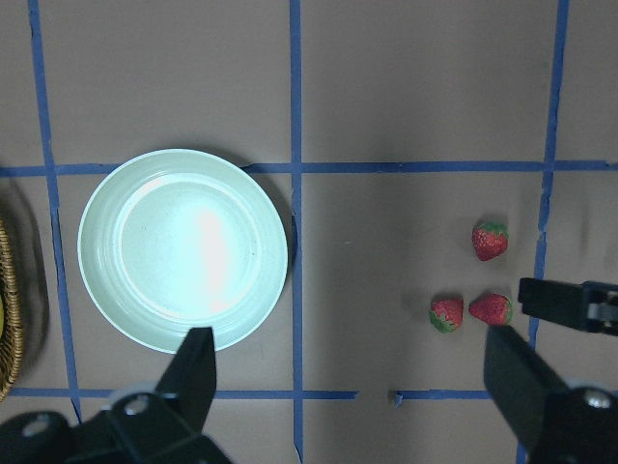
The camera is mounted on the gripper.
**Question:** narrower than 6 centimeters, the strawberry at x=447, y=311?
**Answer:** Yes.

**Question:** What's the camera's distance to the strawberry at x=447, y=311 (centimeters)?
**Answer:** About 42.4 centimeters.

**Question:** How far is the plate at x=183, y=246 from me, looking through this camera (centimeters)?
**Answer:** About 43.8 centimeters.

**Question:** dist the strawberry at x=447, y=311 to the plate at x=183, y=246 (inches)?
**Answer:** About 10.2 inches.

